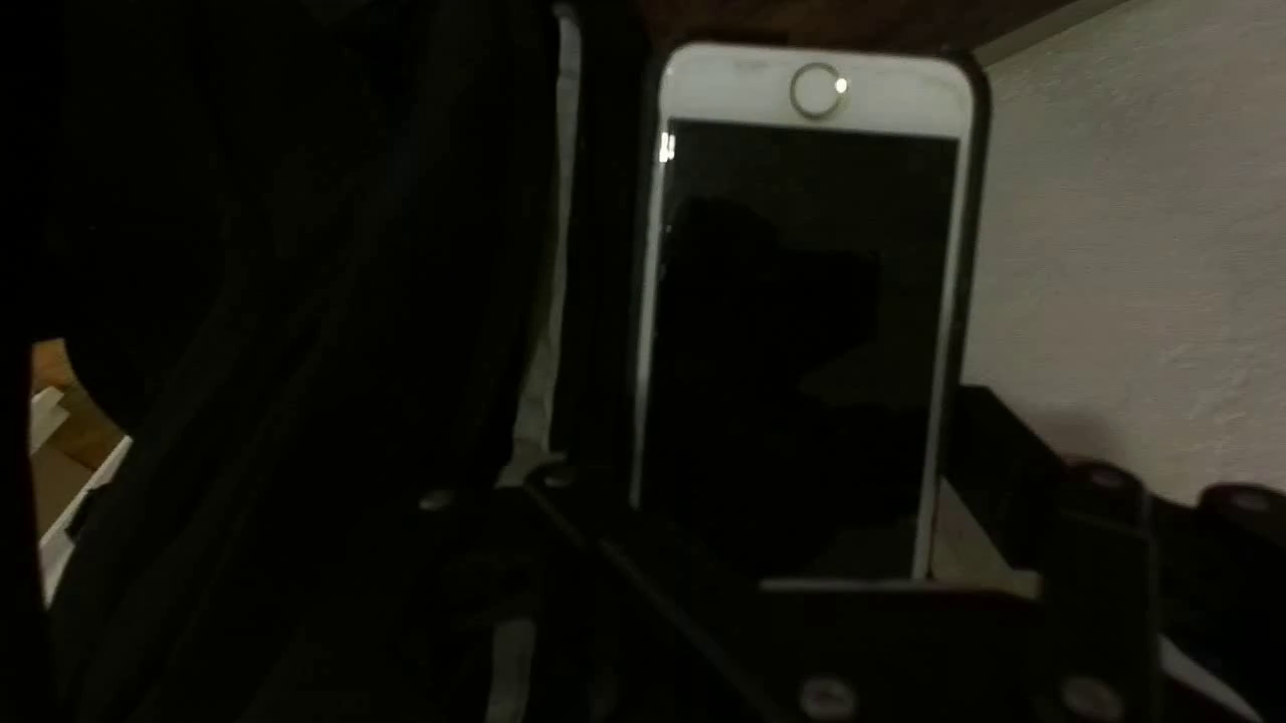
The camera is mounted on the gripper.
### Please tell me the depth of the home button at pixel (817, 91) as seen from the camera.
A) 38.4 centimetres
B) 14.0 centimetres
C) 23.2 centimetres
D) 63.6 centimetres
B

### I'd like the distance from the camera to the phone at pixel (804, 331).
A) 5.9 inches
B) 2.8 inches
A

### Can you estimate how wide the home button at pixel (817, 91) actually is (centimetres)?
1.1 centimetres

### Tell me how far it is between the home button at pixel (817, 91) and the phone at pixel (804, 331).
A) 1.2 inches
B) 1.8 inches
B

